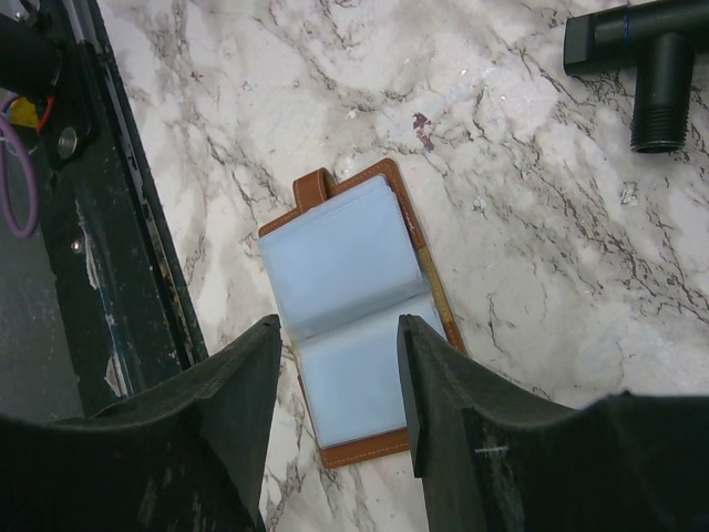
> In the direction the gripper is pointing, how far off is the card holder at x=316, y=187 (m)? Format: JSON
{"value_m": 0.128}
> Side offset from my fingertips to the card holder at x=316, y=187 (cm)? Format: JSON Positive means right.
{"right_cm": -1.9}
